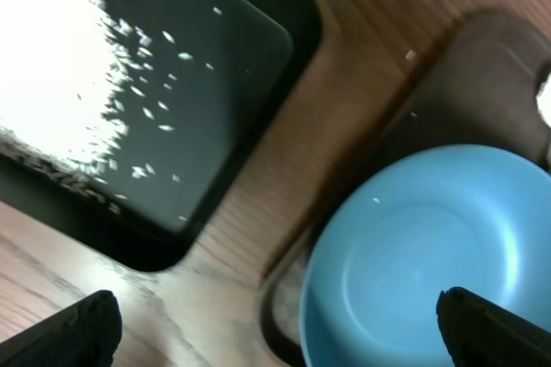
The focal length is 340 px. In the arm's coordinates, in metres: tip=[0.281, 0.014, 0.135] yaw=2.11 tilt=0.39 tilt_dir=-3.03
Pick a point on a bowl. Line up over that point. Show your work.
Bowl: at (460, 218)
Spot straight below the gripper: (241, 214)
Offset right in the image ≈ 0.166 m
Offset up in the image ≈ -0.006 m
Image right, in the arm's axes = (cos(yaw), sin(yaw)) = (cos(2.11), sin(2.11)) = (-0.513, 0.858)
Image up, in the arm's axes = (-sin(yaw), cos(yaw)) = (-0.858, -0.513)
Move = offset right · image right + offset up · image up = 0.166 · (-0.513, 0.858) + (-0.006) · (-0.858, -0.513) = (-0.080, 0.146) m
New position = tip + move = (0.281, 0.014) + (-0.080, 0.146) = (0.201, 0.160) m
Distance to move = √((-0.080)² + 0.146²) = 0.166 m
Lined up before moving (within 0.02 m)? 0.166 ≥ 0.02, so no
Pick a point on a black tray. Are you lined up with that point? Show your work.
Black tray: at (255, 37)
Spot straight below the gripper: (241, 214)
Offset right in the image ≈ 0.009 m
Offset up in the image ≈ 0.118 m
Image right, in the arm's axes = (cos(yaw), sin(yaw)) = (cos(2.11), sin(2.11)) = (-0.513, 0.858)
Image up, in the arm's axes = (-sin(yaw), cos(yaw)) = (-0.858, -0.513)
Move = offset right · image right + offset up · image up = 0.009 · (-0.513, 0.858) + 0.118 · (-0.858, -0.513) = (-0.106, -0.053) m
New position = tip + move = (0.281, 0.014) + (-0.106, -0.053) = (0.175, -0.039) m
Distance to move = √((-0.106)² + (-0.053)²) = 0.119 m
Lined up (within 0.02 m)? 0.119 ≥ 0.02, so no
